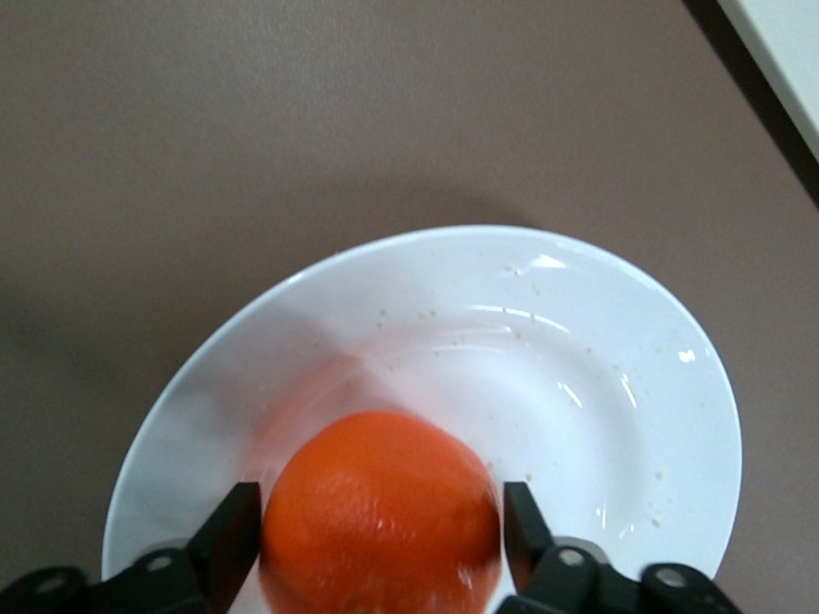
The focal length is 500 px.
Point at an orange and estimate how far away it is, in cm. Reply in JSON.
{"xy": [381, 525], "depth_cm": 12.2}
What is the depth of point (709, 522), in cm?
17.7
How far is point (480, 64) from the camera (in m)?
0.163
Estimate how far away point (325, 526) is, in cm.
12.3
